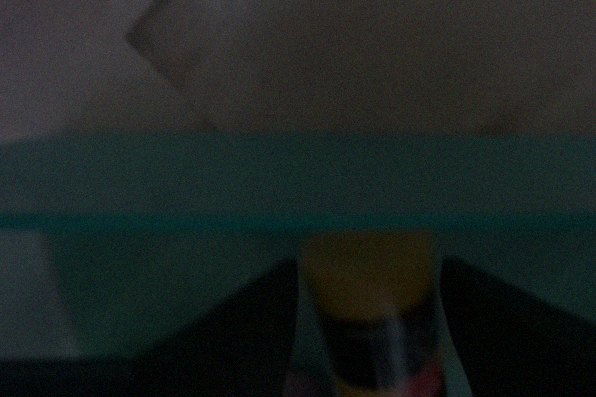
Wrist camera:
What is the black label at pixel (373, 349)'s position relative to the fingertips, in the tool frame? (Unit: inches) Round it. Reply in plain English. Approximately 0 inches to the left, 0 inches down and 1 inch back.
